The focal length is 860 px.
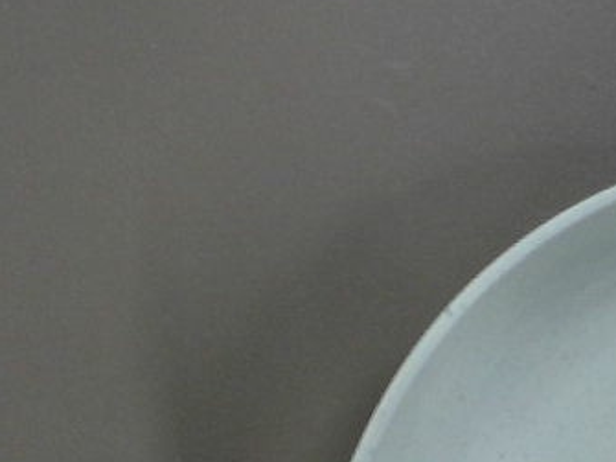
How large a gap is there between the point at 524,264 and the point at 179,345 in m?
0.072

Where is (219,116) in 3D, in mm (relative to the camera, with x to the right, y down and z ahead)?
(-20, -25, 189)

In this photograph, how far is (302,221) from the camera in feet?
0.616

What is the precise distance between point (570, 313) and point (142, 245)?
9.1 cm

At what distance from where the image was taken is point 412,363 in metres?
0.161

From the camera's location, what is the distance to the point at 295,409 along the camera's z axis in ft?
0.596

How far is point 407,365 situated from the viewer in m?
0.161

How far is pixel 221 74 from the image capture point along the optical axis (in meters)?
0.190

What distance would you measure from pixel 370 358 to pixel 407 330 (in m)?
0.010

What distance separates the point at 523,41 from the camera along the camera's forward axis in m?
0.201

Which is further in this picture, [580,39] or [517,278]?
[580,39]

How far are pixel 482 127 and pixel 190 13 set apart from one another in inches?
2.83

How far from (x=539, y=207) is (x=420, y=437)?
0.200ft

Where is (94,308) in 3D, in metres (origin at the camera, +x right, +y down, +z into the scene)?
(-0.045, 0.016, 0.180)

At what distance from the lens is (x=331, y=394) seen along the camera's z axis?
0.183m

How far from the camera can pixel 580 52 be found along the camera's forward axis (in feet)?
0.664

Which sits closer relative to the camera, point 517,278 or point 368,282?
point 517,278

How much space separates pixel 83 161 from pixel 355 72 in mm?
64

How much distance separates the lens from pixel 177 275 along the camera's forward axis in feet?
0.599

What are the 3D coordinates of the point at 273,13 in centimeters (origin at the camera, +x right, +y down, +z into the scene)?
(-0.8, -5.0, 19.4)

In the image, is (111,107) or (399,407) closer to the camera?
(399,407)
